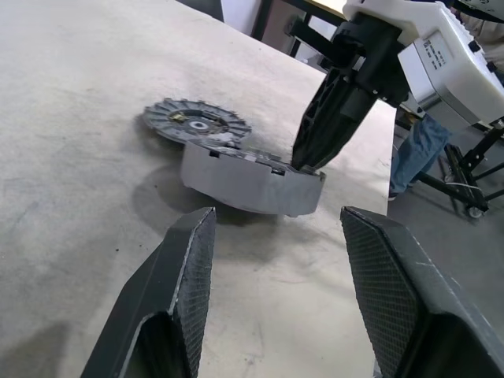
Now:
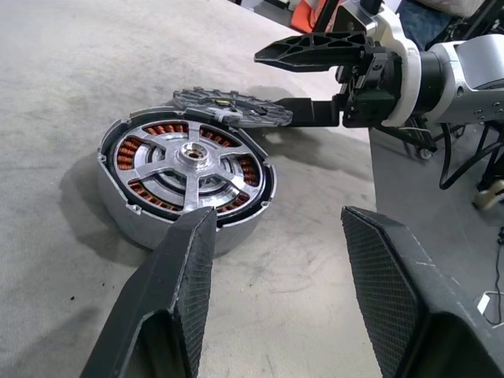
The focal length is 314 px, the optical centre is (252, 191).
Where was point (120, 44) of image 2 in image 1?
[180, 79]
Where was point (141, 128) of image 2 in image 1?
moved
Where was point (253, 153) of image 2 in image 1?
moved
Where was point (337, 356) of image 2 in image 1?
out of view
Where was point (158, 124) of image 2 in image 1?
moved
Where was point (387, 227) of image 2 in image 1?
on the gripper
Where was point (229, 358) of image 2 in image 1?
out of view
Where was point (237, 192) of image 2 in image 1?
moved
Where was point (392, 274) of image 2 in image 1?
on the gripper
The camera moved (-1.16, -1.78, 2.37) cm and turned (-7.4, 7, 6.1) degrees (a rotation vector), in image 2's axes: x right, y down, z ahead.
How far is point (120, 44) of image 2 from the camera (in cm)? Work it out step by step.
Same point in image 1: (180, 79)
Lens distortion: small
Without the rotation = (180, 79) rotated by (7.4, -7, -6.1) degrees = (118, 37)
Parallax in y = 37 − 44 = -7 px, too small to triangulate
Depth by eye ≈ 27.3 cm
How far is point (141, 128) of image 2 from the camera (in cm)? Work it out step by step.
Same point in image 1: it moved, so can't triangulate
Depth by eye ≈ 16.5 cm
